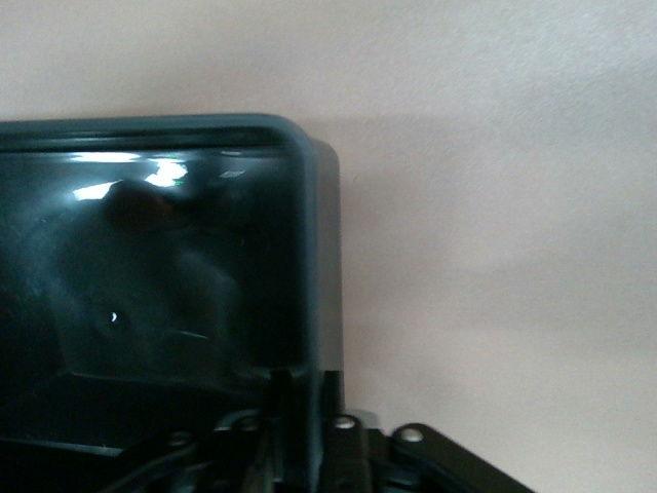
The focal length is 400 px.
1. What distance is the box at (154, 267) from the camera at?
8.6 inches
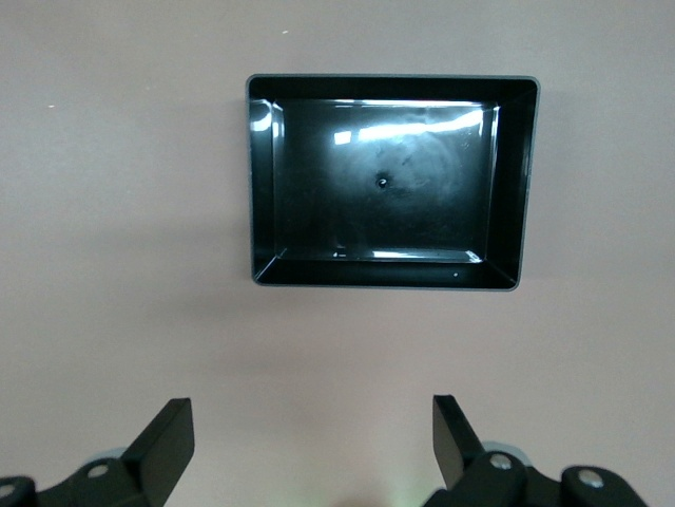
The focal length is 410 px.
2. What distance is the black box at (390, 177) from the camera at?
22.0 inches
